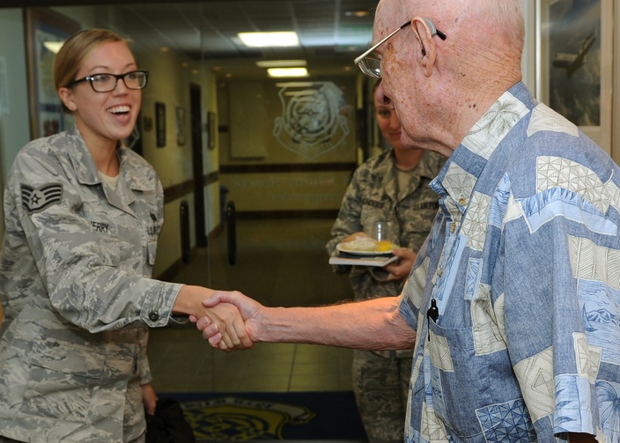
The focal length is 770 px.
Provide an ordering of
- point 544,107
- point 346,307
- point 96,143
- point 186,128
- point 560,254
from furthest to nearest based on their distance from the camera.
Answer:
point 186,128 > point 96,143 > point 346,307 > point 544,107 > point 560,254

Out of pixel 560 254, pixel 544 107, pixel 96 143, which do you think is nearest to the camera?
pixel 560 254

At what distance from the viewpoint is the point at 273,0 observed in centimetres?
404

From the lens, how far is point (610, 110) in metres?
2.13

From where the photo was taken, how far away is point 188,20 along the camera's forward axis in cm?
411

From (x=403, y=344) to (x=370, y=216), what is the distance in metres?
1.62

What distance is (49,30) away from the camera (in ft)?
13.6

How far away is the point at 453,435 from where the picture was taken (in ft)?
4.05

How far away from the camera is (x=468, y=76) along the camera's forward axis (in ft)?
4.12

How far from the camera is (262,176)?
431cm

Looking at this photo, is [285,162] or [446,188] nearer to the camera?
[446,188]

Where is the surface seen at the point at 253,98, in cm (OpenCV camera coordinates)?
(-31, -67, 423)

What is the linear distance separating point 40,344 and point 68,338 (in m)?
0.07

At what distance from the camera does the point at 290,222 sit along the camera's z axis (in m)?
4.31

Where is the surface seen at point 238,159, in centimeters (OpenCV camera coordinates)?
(-40, -34, 430)

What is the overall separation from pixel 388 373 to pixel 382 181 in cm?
83

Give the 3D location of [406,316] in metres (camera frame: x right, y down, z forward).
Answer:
(0.21, 0.21, 1.71)

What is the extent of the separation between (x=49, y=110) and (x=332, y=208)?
1611 millimetres

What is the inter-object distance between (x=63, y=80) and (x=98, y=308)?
2.57 ft

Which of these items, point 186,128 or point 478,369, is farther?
point 186,128

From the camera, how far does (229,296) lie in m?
2.11

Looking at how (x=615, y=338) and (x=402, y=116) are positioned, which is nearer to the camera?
(x=615, y=338)

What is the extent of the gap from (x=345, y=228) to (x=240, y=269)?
3.41 feet
